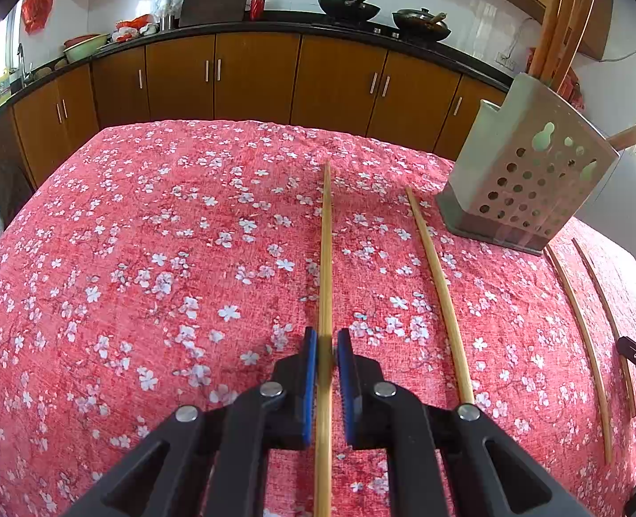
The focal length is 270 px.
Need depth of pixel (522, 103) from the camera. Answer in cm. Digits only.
11.4

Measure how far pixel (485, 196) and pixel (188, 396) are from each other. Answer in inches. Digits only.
9.0

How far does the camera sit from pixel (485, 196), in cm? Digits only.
17.6

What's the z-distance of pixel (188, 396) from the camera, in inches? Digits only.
3.9

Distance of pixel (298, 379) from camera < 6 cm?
no

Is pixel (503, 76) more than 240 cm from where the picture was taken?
no

